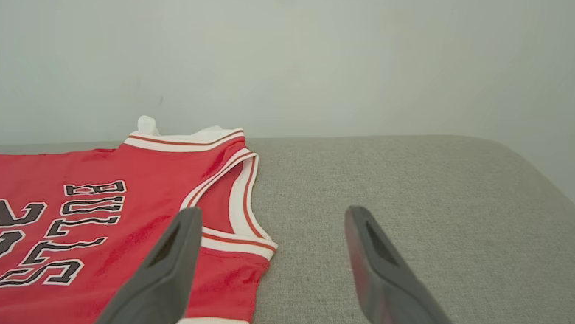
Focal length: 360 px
distance camera to pixel (x=563, y=159) - 694 mm
farther from lens, pixel (x=413, y=4) or pixel (x=180, y=199) - Pixel (x=413, y=4)
pixel (x=222, y=125)–pixel (x=180, y=199) distance - 337 mm
depth reading for pixel (x=466, y=160) - 432 mm
lens-to-pixel (x=88, y=147) distance - 496 mm
pixel (x=315, y=151) depth (from camera) - 447 mm
camera depth of pixel (x=222, y=125) - 667 mm
